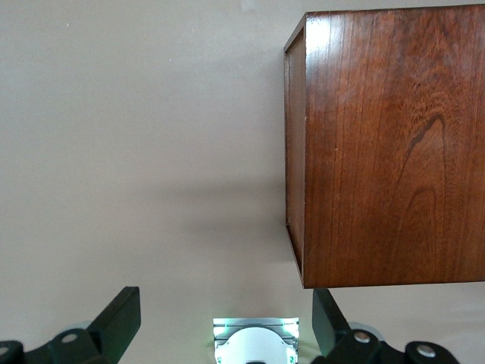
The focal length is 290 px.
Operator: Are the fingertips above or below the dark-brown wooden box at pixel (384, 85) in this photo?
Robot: below
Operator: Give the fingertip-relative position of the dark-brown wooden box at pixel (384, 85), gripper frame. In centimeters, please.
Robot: right by 17.0, up by 16.1, forward by 18.4
